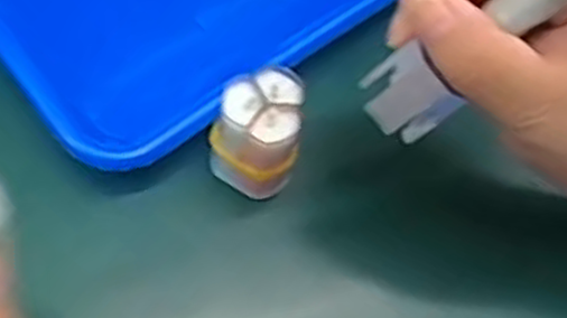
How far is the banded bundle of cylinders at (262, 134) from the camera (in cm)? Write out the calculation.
Opposite edges: (259, 70), (259, 201)
Real size ≈ 5.8 cm
Apparent size = 201 − 70 = 131 px
Focal length ≈ 840 px
Depth = focal length × real size ÷ apparent size = 840 × 5.8 ÷ 131 = 37.2 cm
